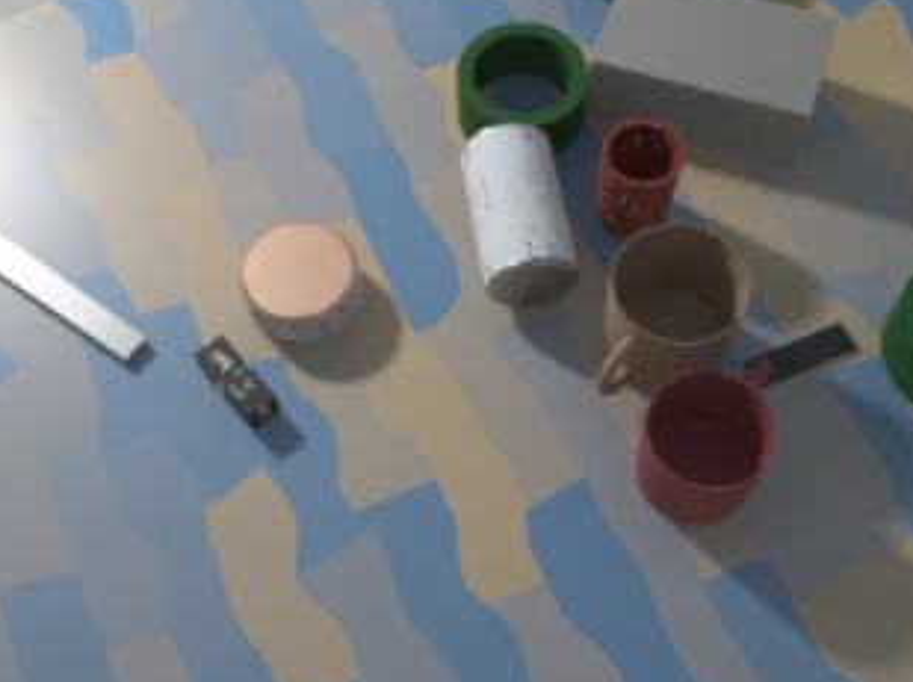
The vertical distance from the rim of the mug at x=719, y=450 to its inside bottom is 6.6 cm.
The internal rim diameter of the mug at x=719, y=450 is 7.9 cm.
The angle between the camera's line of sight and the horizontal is 63 degrees.
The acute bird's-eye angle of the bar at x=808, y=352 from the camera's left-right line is 24 degrees.
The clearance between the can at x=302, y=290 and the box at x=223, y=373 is 2.7 cm.
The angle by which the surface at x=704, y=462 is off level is 0 degrees.
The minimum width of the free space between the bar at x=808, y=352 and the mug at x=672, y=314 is 1.4 cm.
